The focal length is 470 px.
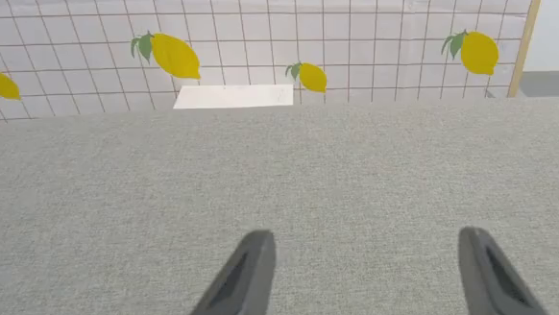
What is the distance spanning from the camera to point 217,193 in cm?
33.3

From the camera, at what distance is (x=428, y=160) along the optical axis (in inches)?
13.79

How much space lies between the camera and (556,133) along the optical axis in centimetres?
37.8

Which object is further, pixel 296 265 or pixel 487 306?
pixel 296 265

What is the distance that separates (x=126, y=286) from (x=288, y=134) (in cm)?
18.4

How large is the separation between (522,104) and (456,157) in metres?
0.14

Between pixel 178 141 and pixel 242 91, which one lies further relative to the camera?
pixel 242 91

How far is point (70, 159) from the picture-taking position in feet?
1.29

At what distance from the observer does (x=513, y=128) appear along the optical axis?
0.39 metres

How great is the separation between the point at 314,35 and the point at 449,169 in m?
0.62

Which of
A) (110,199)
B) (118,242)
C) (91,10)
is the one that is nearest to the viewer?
(118,242)

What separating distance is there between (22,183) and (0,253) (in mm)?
75

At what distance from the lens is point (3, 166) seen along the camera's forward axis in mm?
400

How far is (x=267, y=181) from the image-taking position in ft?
1.12

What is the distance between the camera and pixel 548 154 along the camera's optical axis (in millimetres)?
348

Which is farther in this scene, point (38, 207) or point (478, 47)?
point (478, 47)

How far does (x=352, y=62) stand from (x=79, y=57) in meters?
0.51

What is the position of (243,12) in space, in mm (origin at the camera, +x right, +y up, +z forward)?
(-61, 260, 888)

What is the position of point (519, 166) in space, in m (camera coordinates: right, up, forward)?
(0.181, -0.005, 0.336)

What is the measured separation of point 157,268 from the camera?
0.28 meters

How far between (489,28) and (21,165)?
81.9 centimetres

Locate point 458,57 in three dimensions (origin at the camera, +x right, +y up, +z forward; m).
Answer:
(0.357, 0.203, 0.920)

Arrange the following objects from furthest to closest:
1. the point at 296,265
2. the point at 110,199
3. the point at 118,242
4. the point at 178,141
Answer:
the point at 178,141 > the point at 110,199 > the point at 118,242 > the point at 296,265
